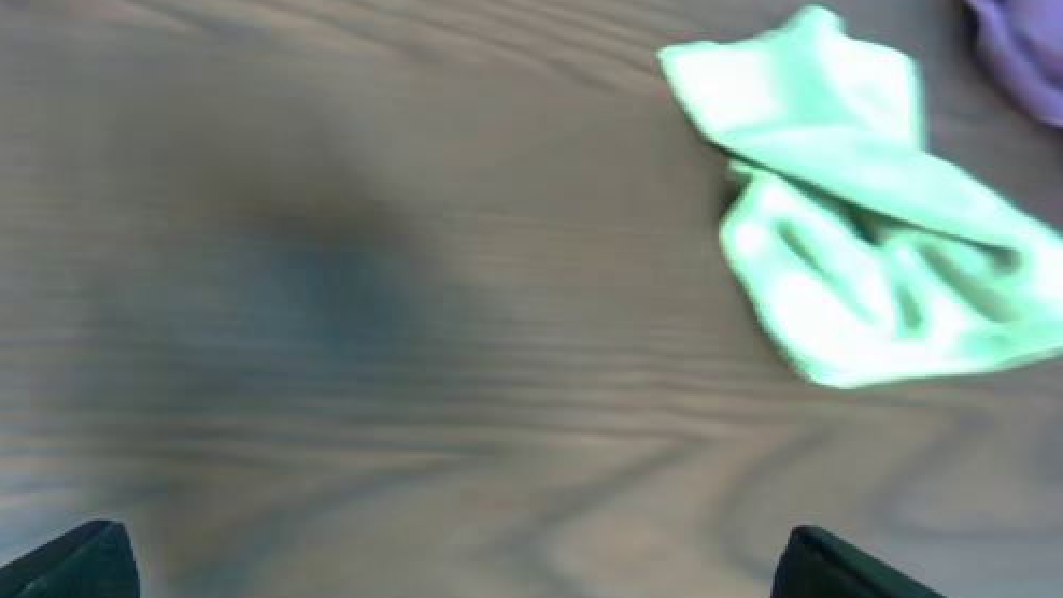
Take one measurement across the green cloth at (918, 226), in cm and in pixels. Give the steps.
True span: about 20.1 cm
Edges: (857, 41), (966, 370)
Apparent span = sqrt((966 - 857)^2 + (370 - 41)^2) = 347 px
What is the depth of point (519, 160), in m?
0.322
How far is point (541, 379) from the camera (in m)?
0.290
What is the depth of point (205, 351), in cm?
24.6
